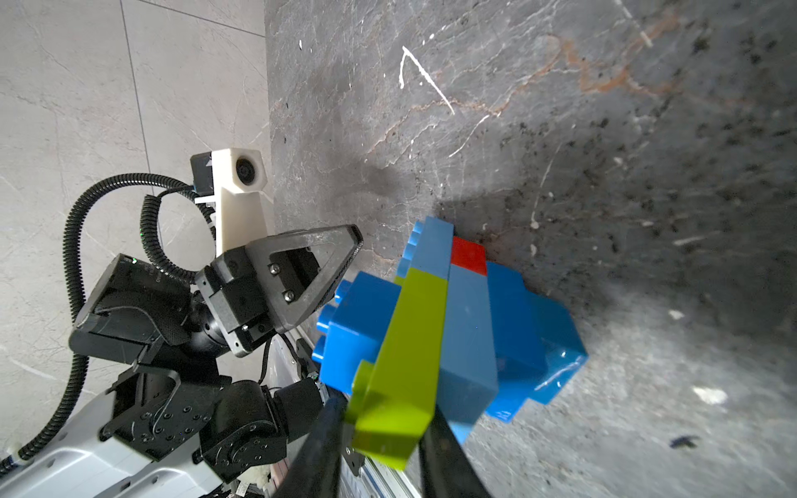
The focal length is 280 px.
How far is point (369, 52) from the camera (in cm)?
23.1
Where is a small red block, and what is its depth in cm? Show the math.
Position in the image: (468, 256)
Endpoints: (451, 249), (485, 261)
Size in pixels = sqrt((485 - 451)**2 + (261 - 249)**2) = 36 px
Real size ~ 1.8 cm
Distance = focal length * real size / size in pixels = 280 * 1.8 / 36 = 14.0 cm
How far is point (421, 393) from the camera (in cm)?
7.5
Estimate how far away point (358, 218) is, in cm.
27.9
